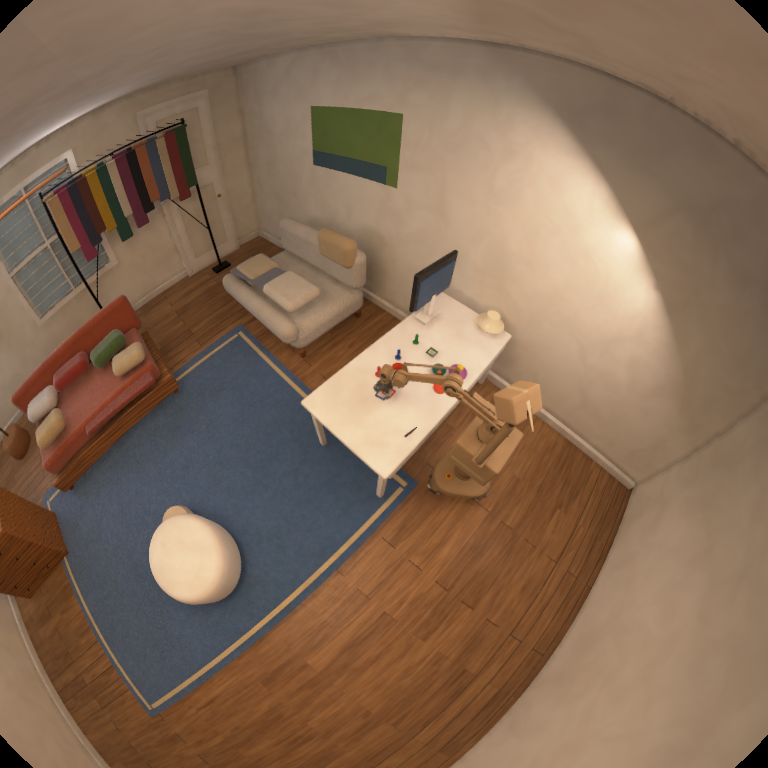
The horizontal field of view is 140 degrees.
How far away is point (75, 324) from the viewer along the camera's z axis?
289.7 cm

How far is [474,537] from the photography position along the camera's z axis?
7.615 feet

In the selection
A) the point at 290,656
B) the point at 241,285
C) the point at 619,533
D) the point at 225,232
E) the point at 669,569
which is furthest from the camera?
the point at 225,232

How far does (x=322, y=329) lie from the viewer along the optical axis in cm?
314.4

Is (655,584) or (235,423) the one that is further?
(235,423)

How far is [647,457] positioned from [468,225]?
9.060 ft

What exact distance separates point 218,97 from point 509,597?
21.526 feet

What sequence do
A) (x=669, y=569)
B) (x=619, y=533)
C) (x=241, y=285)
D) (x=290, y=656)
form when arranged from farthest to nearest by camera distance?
(x=241, y=285) → (x=619, y=533) → (x=290, y=656) → (x=669, y=569)

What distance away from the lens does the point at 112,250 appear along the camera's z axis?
2800mm

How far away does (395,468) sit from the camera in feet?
6.231

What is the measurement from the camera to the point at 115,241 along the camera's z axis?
283.2cm

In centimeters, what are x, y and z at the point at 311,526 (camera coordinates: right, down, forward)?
(-58.2, 114.5, 229.7)

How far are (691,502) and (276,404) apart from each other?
379.4 centimetres

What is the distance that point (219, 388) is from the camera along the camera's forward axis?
2968 mm

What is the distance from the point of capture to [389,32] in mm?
1218

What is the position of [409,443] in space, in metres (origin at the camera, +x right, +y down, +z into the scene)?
(0.164, 0.384, 1.993)

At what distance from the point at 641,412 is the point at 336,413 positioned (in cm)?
257.2

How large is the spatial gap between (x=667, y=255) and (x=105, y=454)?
17.119 ft

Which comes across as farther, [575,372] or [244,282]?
[244,282]

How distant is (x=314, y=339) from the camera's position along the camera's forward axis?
124.31 inches

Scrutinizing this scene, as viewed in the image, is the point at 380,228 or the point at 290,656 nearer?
the point at 290,656

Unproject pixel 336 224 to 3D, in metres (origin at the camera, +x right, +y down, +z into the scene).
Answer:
(-0.571, -1.918, 3.410)

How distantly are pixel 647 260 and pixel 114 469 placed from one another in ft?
16.189
